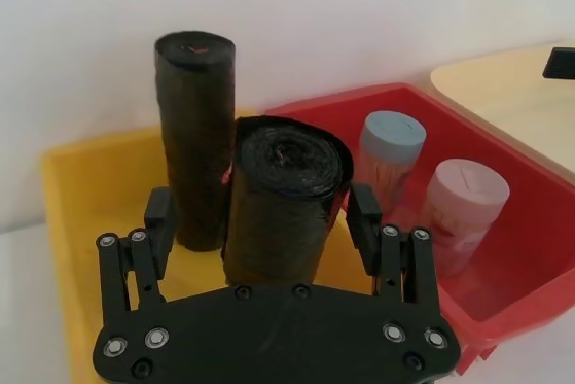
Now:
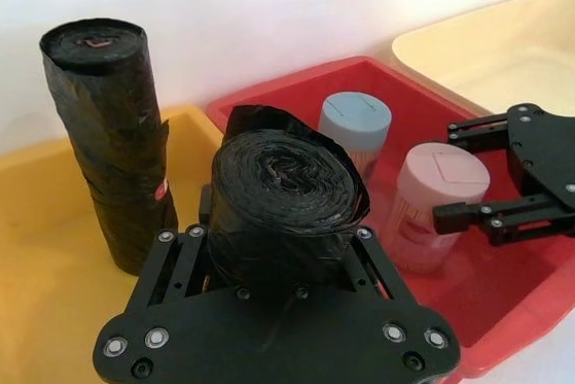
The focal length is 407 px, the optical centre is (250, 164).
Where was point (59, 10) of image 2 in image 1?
[160, 22]
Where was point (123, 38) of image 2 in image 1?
[218, 48]
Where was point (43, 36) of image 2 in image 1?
[157, 41]
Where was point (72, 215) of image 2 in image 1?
[140, 195]
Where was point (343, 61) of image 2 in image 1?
[383, 85]
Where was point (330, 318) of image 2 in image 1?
on the gripper
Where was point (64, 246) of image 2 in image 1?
[132, 220]
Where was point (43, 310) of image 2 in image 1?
hidden
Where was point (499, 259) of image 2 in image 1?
[516, 271]
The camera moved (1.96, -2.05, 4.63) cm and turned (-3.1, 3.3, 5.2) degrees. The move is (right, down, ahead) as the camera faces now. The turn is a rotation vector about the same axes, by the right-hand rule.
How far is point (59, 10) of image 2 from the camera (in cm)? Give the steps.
In image 1: (160, 22)
Lens distortion: small
Corrected for the turn = (160, 22) rotated by (3.1, -3.3, -5.2) degrees = (119, 5)
Disparity in x = 119 − 59 = 60 px
Pixels from centre = 119 − 250 = -131 px
Depth = (focal length × move right − pixels from centre × move ahead) ÷ disparity = (407 × 1.96 − (-131) × 4.63) ÷ 60 = (797.72 − (-606.53)) ÷ 60 = 1404.25 ÷ 60 = 23.4 cm
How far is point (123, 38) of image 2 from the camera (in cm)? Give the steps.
In image 1: (218, 48)
Lens distortion: small
Corrected for the turn = (218, 48) rotated by (3.1, -3.3, -5.2) degrees = (182, 27)
Disparity in x = 182 − 123 = 59 px
Pixels from centre = 182 − 250 = -68 px
Depth = (focal length × move right − pixels from centre × move ahead) ÷ disparity = (407 × 1.96 − (-68) × 4.63) ÷ 59 = (797.72 − (-314.84)) ÷ 59 = 1112.56 ÷ 59 = 18.9 cm
